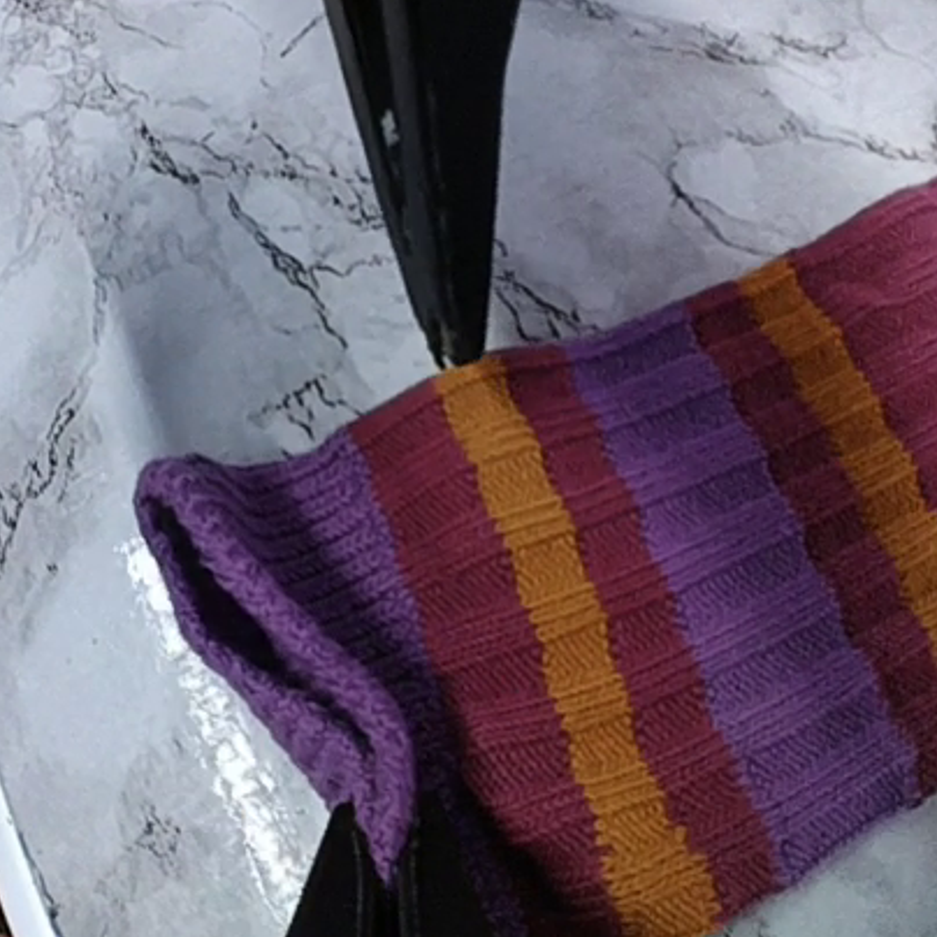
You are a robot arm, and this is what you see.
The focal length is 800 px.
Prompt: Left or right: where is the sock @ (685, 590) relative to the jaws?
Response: I'd say right.

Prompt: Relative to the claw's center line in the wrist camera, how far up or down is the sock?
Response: Offset is 2.5 centimetres up.

